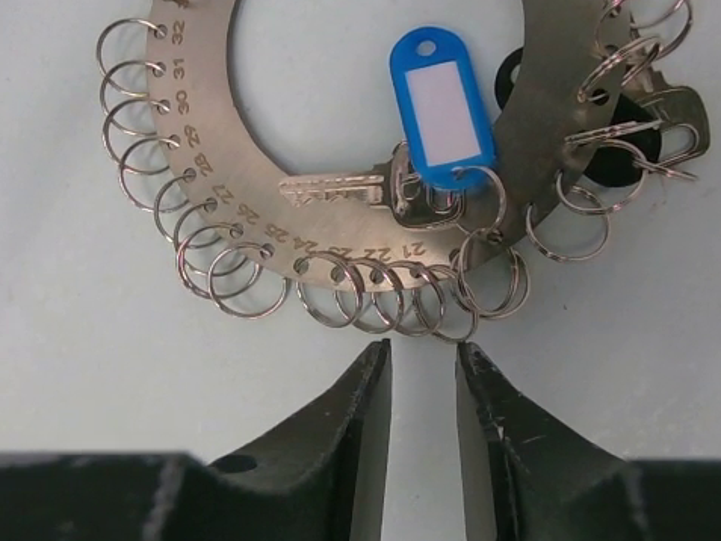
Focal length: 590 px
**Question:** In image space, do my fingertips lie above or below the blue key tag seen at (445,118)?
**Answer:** Below

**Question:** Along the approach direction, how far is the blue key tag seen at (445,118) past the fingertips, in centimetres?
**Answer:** 5.5 cm

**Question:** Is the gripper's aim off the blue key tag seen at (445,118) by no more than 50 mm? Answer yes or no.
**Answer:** Yes

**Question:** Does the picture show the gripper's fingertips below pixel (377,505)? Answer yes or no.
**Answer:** No

